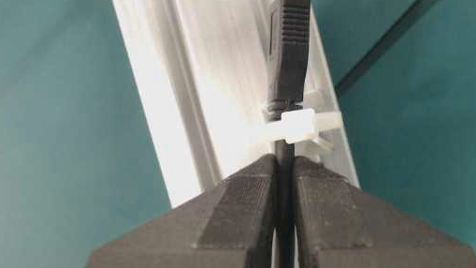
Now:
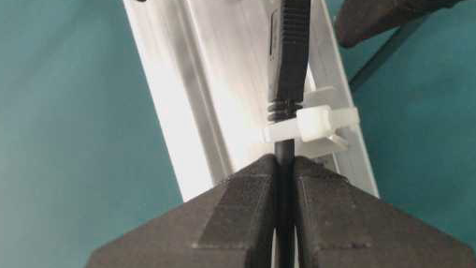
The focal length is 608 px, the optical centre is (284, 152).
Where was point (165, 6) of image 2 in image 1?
[154, 6]
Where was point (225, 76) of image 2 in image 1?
[213, 77]
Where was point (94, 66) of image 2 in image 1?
[85, 65]
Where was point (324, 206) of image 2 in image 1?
on the gripper
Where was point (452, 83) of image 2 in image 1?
[437, 86]
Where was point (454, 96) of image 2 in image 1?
[438, 99]
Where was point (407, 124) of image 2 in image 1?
[392, 125]
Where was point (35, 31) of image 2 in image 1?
[27, 30]
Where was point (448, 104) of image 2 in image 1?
[433, 107]
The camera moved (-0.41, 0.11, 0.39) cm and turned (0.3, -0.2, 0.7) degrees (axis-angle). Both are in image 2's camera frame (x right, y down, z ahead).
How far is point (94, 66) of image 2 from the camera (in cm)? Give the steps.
In image 1: (85, 65)
Lens distortion: small
Corrected for the turn = (85, 65) rotated by (-0.3, 0.2, -0.7) degrees = (86, 71)
Disparity in x = 86 - 94 = -8 px, too small to triangulate
Depth ≈ 21.3 cm
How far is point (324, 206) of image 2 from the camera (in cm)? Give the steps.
In image 1: it moves with the camera, so can't triangulate
Depth ≈ 10.6 cm
